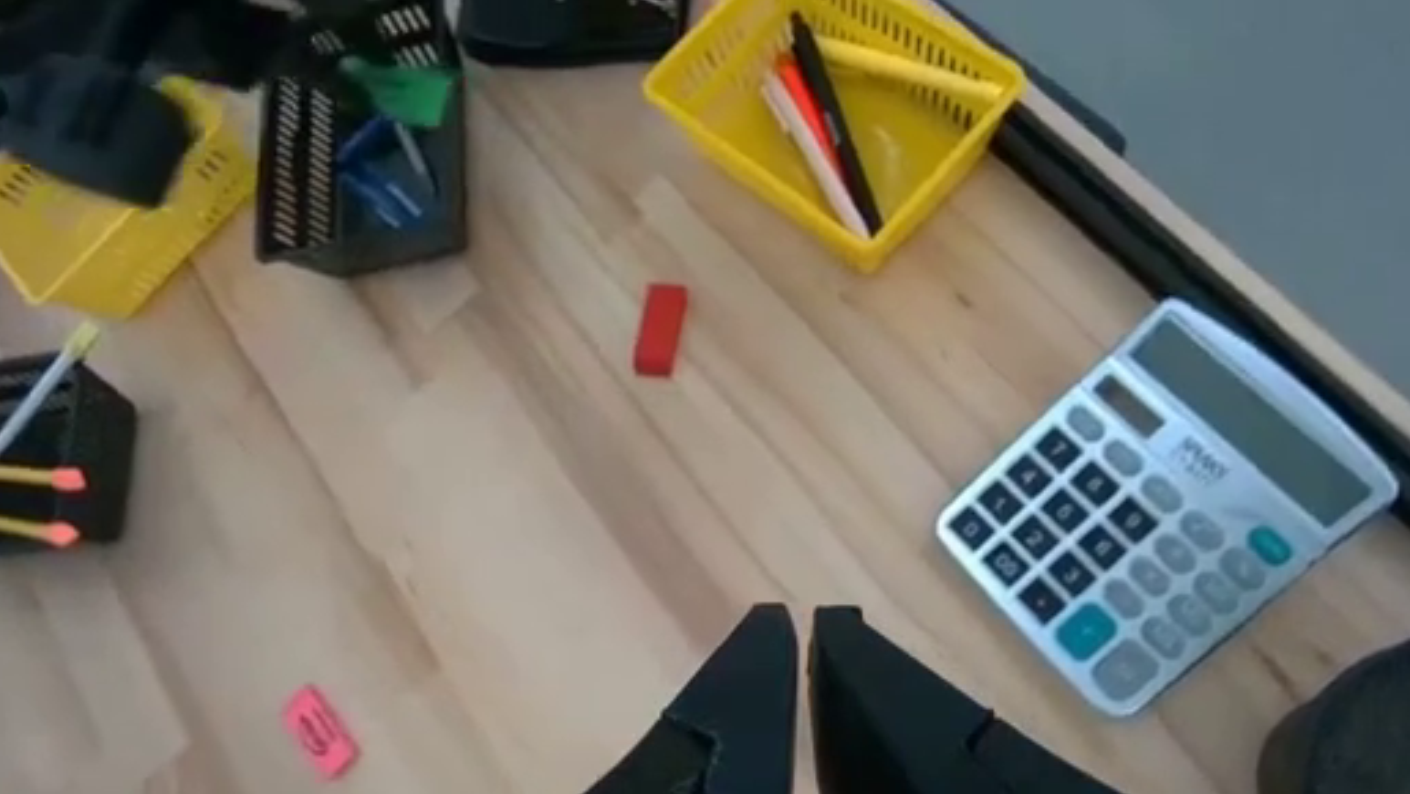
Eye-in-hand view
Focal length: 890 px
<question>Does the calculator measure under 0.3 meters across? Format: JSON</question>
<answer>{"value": true}</answer>
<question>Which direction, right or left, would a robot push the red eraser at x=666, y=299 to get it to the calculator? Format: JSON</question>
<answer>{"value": "right"}</answer>
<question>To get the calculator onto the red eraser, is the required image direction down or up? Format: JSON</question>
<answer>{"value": "up"}</answer>
